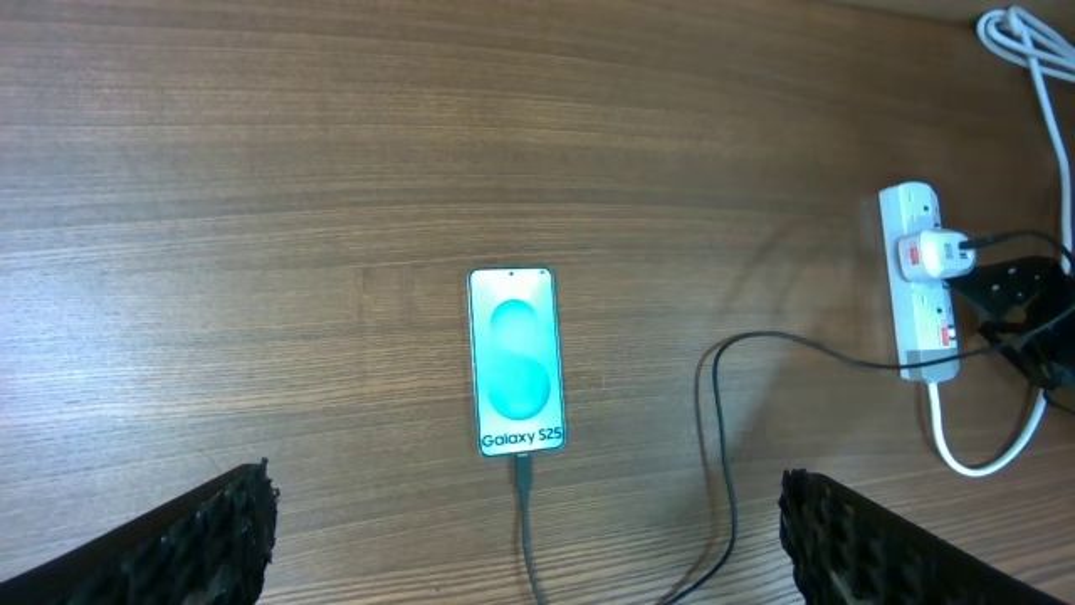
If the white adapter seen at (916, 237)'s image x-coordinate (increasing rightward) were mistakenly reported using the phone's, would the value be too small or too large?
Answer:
too small
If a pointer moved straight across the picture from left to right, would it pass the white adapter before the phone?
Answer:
no
